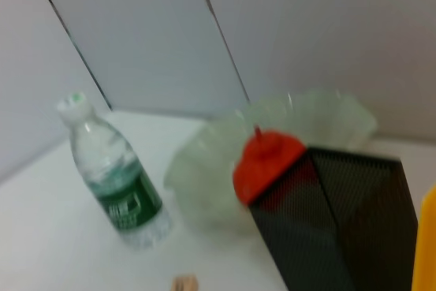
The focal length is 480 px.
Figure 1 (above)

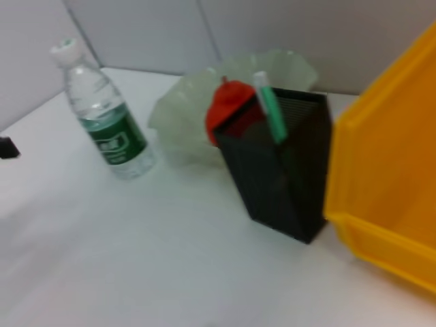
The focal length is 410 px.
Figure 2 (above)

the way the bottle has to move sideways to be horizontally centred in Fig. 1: right.
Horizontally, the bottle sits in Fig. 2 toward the left.
